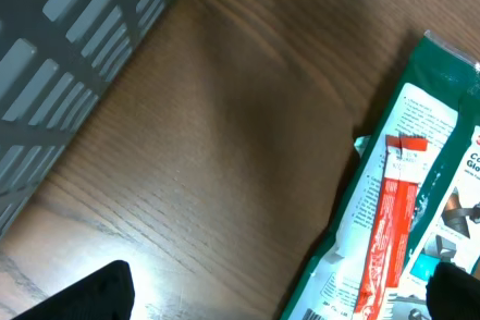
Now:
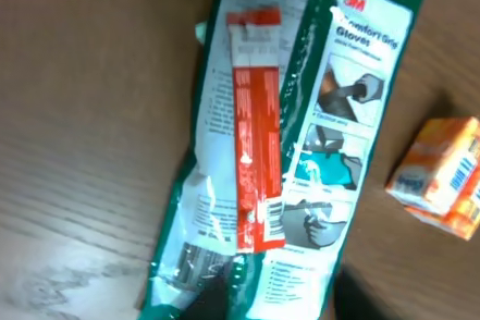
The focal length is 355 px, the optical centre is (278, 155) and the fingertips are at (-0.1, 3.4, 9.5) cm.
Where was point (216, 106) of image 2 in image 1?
[363, 203]
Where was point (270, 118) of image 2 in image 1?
[405, 222]
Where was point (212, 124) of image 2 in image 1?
[357, 217]
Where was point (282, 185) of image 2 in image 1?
[399, 278]
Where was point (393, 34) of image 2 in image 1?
out of view
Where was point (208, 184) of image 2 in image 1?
[342, 264]
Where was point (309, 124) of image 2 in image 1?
[431, 233]
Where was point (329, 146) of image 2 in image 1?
[443, 254]
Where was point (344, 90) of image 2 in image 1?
[464, 211]
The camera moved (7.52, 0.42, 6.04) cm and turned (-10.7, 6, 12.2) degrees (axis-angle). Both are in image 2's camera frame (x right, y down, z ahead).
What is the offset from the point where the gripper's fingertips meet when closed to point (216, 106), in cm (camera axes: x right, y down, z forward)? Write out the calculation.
In image 1: (363, 203)
Lens distortion: small
Corrected for the turn = (363, 203) rotated by (10.7, -6, -12.2) degrees = (325, 122)
Shift in x = 325 - 216 = 109 px
Pixels from centre = 325 - 278 = 47 px
Depth = (focal length * move right - pixels from centre * move ahead) / shift = (355 * 7.52 - 47 * 6.04) / 109 = (2669.6 - 283.88) / 109 = 2385.72 / 109 = 21.9 cm
Right of the camera = (x - centre x) * depth / focal length = (216 - 278) * 21.9 / 355 = -3.8 cm
Down from the camera = (y - centre y) * depth / focal length = (106 - 155) * 21.9 / 355 = -3.0 cm
Offset = (right, down, depth) - fingertips = (-3.8, -3.0, 21.9) - (-0.1, 3.4, 9.5) = (-3.7, -6.4, 12.4) cm
Would the fingertips close on that exact spot? no
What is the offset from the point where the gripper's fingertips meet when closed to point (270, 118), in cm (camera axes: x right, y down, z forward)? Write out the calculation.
In image 1: (405, 222)
Lens distortion: small
Corrected for the turn = (405, 222) rotated by (10.7, -6, -12.2) degrees = (367, 131)
Shift in x = 367 - 270 = 97 px
Pixels from centre = 367 - 278 = 89 px
Depth = (focal length * move right - pixels from centre * move ahead) / shift = (355 * 7.52 - 89 * 6.04) / 97 = (2669.6 - 537.56) / 97 = 2132.04 / 97 = 22.0 cm
Right of the camera = (x - centre x) * depth / focal length = (270 - 278) * 22.0 / 355 = -0.5 cm
Down from the camera = (y - centre y) * depth / focal length = (118 - 155) * 22.0 / 355 = -2.3 cm
Offset = (right, down, depth) - fingertips = (-0.5, -2.3, 22.0) - (-0.1, 3.4, 9.5) = (-0.4, -5.7, 12.5) cm
Would the fingertips close on that exact spot? no
